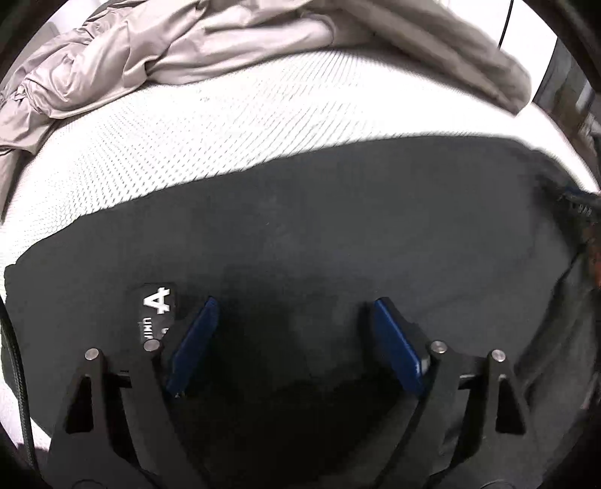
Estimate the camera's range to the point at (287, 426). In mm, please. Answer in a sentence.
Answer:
From where the picture was taken, the point at (287, 426) is about 95 mm away.
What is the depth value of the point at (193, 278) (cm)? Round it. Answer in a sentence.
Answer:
The point at (193, 278) is at a depth of 14 cm.
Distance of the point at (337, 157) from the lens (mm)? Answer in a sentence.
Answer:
The point at (337, 157) is at a depth of 194 mm.
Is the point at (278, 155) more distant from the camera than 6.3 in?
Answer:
yes
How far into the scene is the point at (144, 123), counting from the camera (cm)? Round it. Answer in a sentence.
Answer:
The point at (144, 123) has a depth from the camera of 25 cm.
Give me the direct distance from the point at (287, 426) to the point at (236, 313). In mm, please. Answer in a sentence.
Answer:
Between the point at (287, 426) and the point at (236, 313), the distance is 73 mm.
